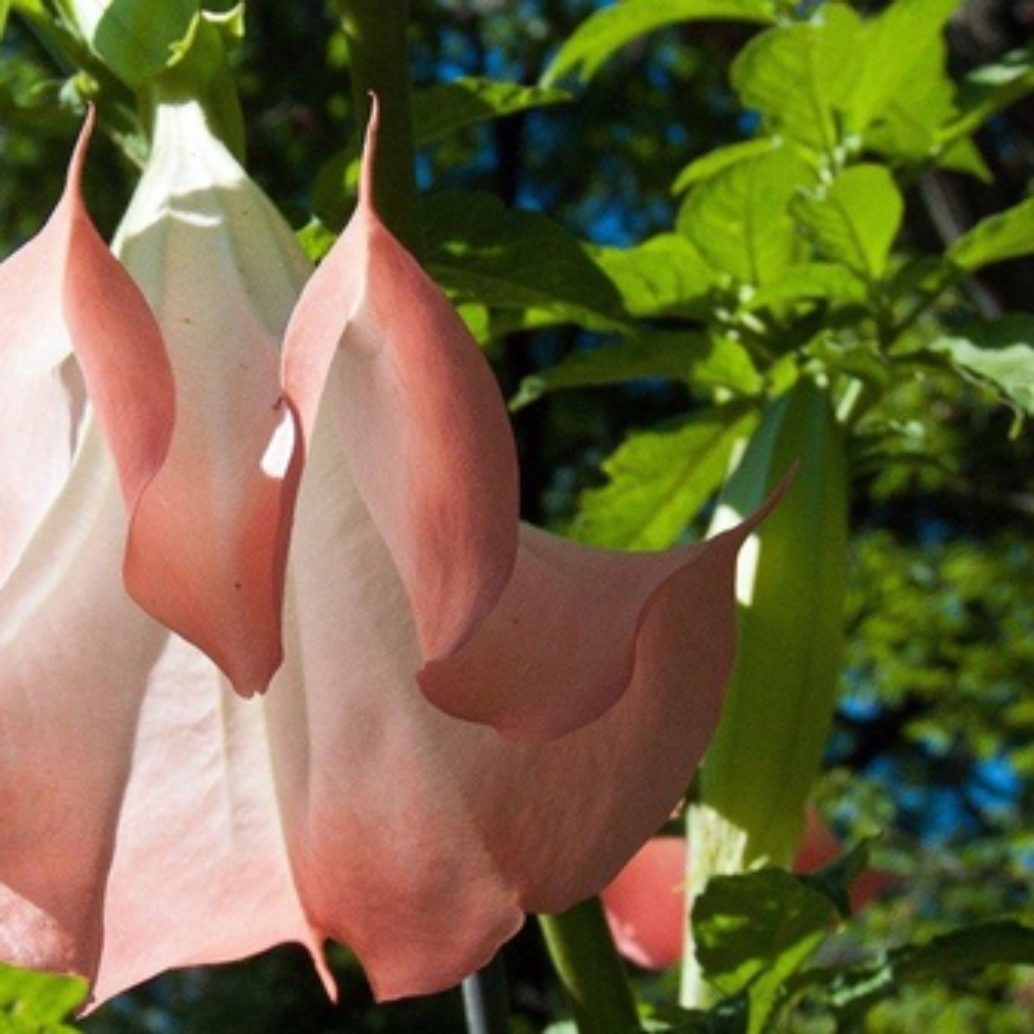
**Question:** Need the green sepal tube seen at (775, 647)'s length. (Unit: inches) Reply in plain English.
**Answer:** Looks like 4.1 inches.

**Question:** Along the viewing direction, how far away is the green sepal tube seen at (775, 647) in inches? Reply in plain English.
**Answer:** Looks like 20.0 inches.

